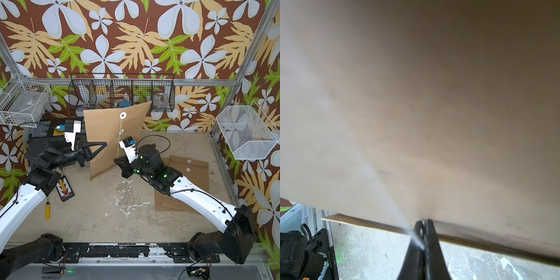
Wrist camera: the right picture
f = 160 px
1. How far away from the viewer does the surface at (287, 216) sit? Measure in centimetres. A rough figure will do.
59 centimetres
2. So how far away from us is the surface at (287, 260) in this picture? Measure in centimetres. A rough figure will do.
31 centimetres
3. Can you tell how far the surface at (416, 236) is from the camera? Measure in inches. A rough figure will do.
3 inches
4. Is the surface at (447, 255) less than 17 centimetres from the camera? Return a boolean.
False
